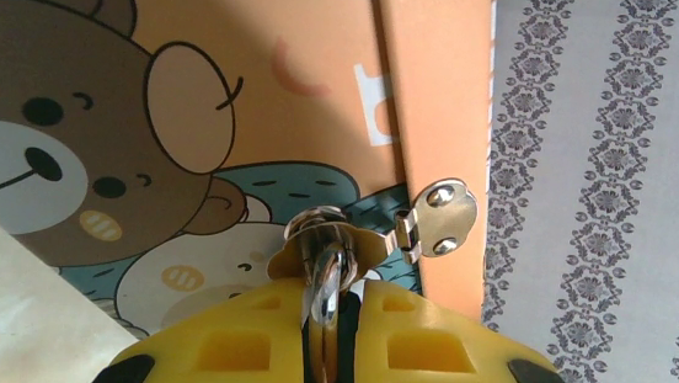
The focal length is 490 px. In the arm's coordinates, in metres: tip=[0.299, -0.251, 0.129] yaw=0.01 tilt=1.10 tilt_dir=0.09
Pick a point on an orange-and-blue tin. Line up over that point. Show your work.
Orange-and-blue tin: at (186, 16)
Spot straight below the gripper: (246, 276)
Error right in the image ≈ -0.020 m
Error up in the image ≈ 0.058 m
Image right, in the arm's axes = (cos(yaw), sin(yaw)) = (cos(0.01), sin(0.01)) = (1.000, 0.010)
Image up, in the arm's axes = (-sin(yaw), cos(yaw)) = (-0.010, 1.000)
Move = error right * image right + error up * image up = -0.020 * (1.000, 0.010) + 0.058 * (-0.010, 1.000) = (-0.021, 0.058) m
Target = tip + move = (0.299, -0.251) + (-0.021, 0.058) = (0.278, -0.193) m
Distance to move = sqrt((-0.021)^2 + 0.058^2) = 0.062 m
Lined up before moving (within 0.02 m)? 0.062 >= 0.02, so no
